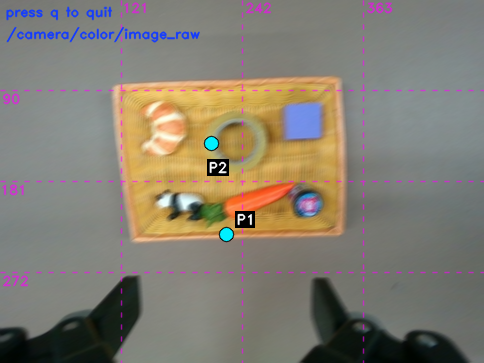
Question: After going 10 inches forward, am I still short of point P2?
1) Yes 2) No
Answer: 1) Yes

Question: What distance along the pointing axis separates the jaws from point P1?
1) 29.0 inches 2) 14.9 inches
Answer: 2) 14.9 inches

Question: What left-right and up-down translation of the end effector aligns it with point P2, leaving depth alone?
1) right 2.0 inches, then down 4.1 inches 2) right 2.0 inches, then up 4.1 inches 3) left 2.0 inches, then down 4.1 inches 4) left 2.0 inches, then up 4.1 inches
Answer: 4) left 2.0 inches, then up 4.1 inches

